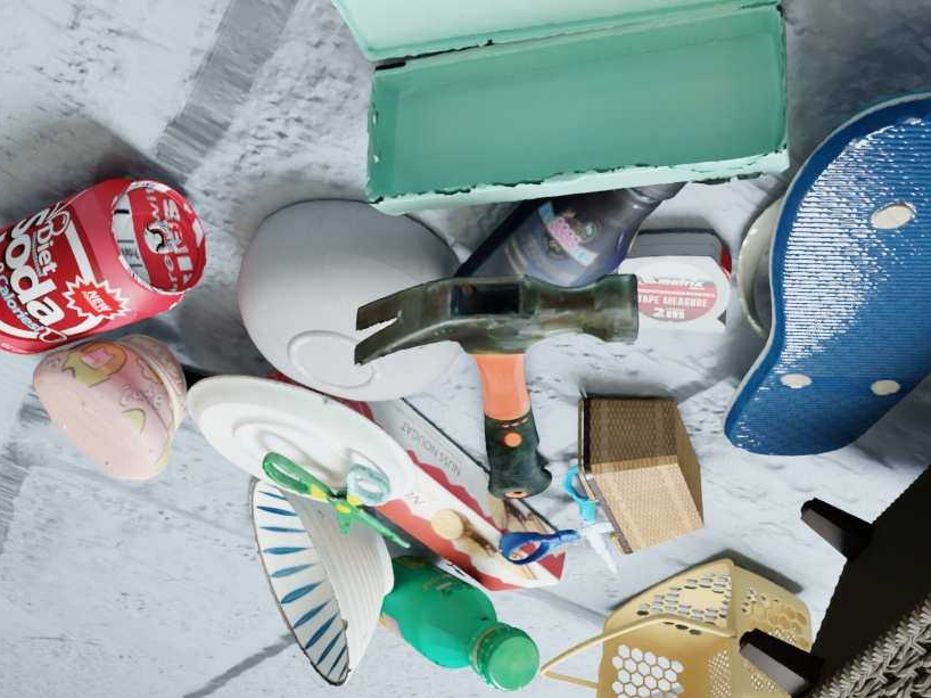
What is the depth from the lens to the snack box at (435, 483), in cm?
76.7
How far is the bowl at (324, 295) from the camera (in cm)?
59.7
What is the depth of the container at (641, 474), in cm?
68.7
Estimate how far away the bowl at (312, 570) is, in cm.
84.2
